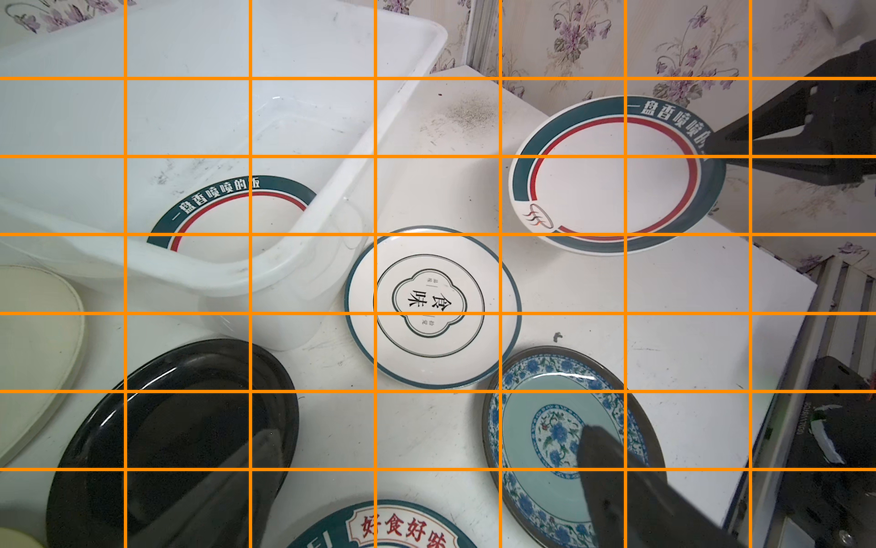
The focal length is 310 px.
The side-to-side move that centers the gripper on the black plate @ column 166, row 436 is 7.8 inches to the left.
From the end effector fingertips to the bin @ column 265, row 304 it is 6.2 inches.
